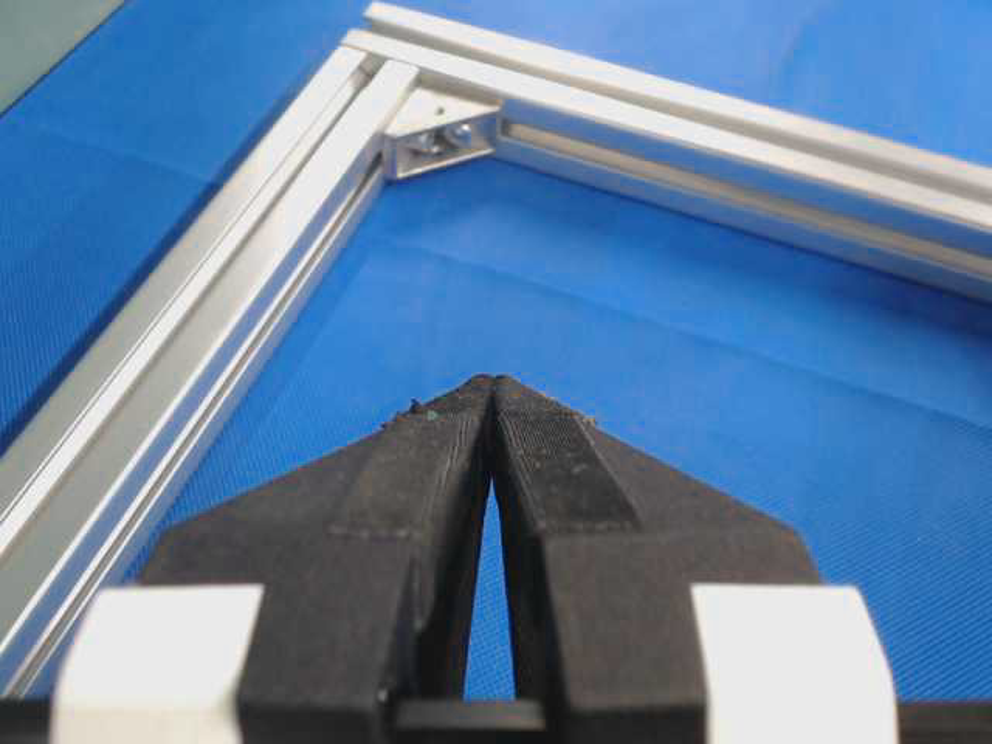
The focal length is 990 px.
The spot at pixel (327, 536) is 0.163 m above the table.
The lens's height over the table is 0.223 m.
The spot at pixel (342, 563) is 0.165 m above the table.
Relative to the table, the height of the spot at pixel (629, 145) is 0.019 m.
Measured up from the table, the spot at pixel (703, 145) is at 0.028 m.
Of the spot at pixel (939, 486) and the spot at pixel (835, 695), the spot at pixel (939, 486) is lower.
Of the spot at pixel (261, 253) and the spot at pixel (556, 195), the spot at pixel (556, 195) is lower.
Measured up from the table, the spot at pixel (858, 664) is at 0.171 m.
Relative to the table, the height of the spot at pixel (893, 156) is 0.029 m.
